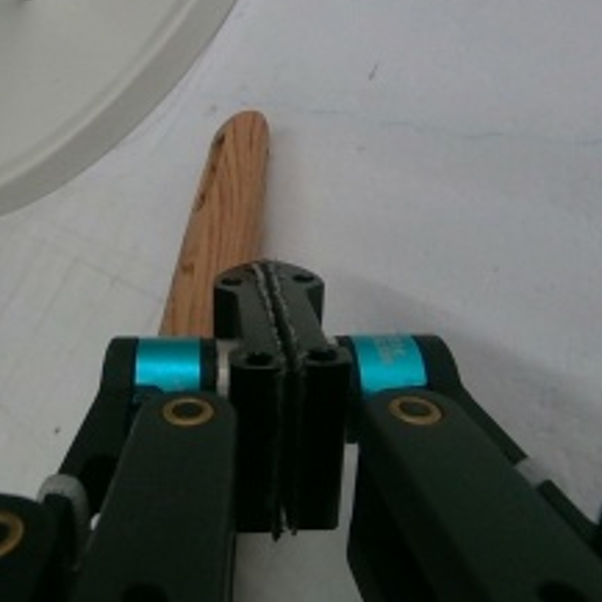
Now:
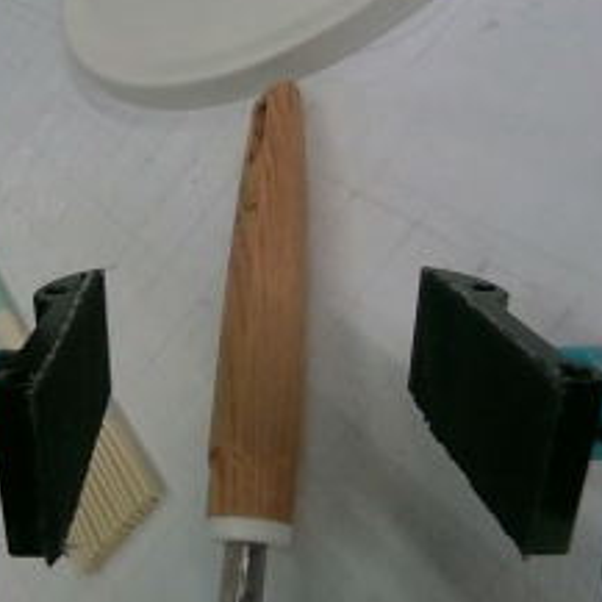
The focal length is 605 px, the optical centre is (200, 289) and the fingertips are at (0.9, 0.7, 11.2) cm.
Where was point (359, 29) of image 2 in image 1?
[110, 127]
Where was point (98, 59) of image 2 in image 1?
out of view
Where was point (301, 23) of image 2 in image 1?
[61, 128]
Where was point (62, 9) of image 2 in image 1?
out of view
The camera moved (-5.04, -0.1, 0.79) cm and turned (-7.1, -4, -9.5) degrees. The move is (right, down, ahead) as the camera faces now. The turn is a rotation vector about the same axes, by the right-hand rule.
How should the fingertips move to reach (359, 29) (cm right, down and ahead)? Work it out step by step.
Match in image 1: (110, 127)
Lens distortion: small
Without the rotation = (110, 127) rotated by (7.1, 4, 9.5) degrees = (185, 35)
Disparity in x = 185 - 359 = -174 px
Pixels from centre = 185 - 200 = -15 px
Depth = (focal length * move right - pixels from centre * move ahead) / disparity = (605 * (-5.04) - (-15) * 0.79) / (-174) = (-3049.2 - (-11.85)) / (-174) = -3037.35 / (-174) = 17.5 cm
Right of the camera = (x - centre x) * depth / focal length = (359 - 200) * 17.5 / 605 = 4.6 cm
Down from the camera = (y - centre y) * depth / focal length = (29 - 289) * 17.5 / 605 = -7.5 cm
From the fingertips = (right, down, depth) - fingertips = (4.6, -7.5, 17.5) - (0.9, 0.7, 11.2) = (3.7, -8.2, 6.3) cm
Would closing now pinch that exact spot? no
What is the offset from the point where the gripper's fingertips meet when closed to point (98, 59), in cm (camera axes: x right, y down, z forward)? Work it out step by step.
Match in image 1: out of view, so can't triangulate
Depth ~ 23.3 cm
Right of the camera = (x - centre x) * depth / focal length = (98 - 200) * 23.3 / 605 = -3.9 cm
Down from the camera = (y - centre y) * depth / focal length = (59 - 289) * 23.3 / 605 = -8.9 cm
From the fingertips = (right, down, depth) - fingertips = (-3.9, -8.9, 23.3) - (0.9, 0.7, 11.2) = (-4.8, -9.6, 12.1) cm
Would closing now pinch that exact spot? no
